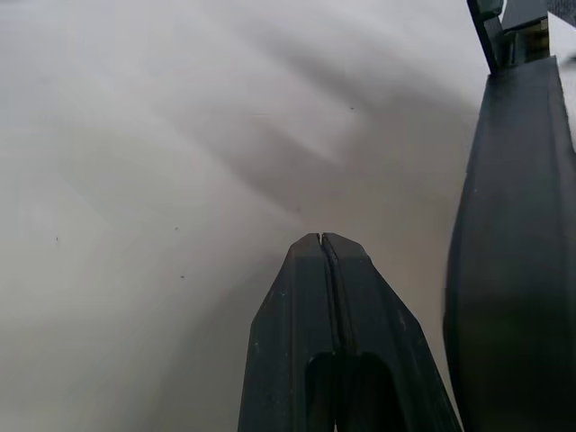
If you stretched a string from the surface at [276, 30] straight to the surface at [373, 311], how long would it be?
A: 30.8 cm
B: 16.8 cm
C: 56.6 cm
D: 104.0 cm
B

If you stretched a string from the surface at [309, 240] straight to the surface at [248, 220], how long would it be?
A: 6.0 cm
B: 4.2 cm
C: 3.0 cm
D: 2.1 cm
B

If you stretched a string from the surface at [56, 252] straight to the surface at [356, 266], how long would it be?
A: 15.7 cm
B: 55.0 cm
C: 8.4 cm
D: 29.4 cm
C

